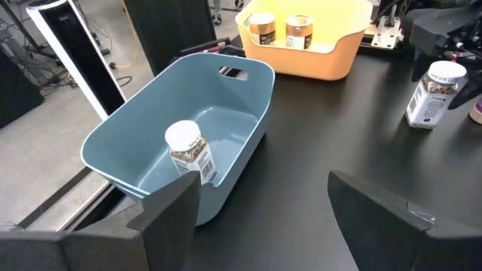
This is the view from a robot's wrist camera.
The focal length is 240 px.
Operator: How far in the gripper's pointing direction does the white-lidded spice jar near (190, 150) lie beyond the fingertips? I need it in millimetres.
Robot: Around 200 mm.
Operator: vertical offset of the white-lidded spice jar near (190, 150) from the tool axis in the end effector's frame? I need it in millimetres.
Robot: Down 70 mm.
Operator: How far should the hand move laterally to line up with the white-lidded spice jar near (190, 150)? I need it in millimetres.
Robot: Left 81 mm.
